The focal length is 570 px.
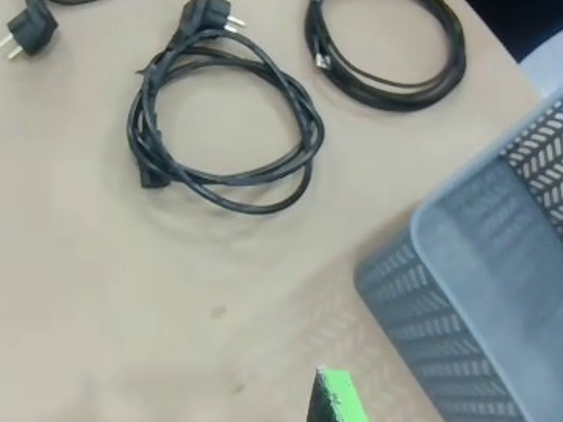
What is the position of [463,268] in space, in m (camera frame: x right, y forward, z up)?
(0.156, 0.467, -0.047)

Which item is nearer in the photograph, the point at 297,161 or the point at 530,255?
the point at 297,161

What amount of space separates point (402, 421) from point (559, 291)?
0.197m

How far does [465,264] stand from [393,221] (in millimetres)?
74

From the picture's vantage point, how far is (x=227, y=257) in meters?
0.427

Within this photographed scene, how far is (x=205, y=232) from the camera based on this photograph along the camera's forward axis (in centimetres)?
42.9

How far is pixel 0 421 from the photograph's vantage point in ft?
1.152

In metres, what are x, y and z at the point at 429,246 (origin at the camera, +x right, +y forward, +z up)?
(0.124, 0.464, -0.029)

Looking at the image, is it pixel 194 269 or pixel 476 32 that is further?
pixel 476 32

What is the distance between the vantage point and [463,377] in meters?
0.363

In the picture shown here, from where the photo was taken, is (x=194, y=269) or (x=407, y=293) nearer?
(x=407, y=293)

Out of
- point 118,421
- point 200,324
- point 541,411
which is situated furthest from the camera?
point 541,411

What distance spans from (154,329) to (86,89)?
20.4 centimetres

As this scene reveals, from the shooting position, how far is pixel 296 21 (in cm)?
51.1

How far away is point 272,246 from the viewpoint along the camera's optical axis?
0.438 m

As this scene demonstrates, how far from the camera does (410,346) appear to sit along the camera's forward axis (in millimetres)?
412

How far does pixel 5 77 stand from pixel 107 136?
0.352 feet

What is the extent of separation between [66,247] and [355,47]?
0.314 m

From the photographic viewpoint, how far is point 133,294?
1.321 feet

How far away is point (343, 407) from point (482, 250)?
0.400 metres

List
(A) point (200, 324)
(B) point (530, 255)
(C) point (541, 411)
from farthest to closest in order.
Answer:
(B) point (530, 255), (C) point (541, 411), (A) point (200, 324)

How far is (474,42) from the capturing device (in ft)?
1.825

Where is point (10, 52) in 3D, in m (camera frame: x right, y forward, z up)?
(-0.230, 0.437, 0.139)
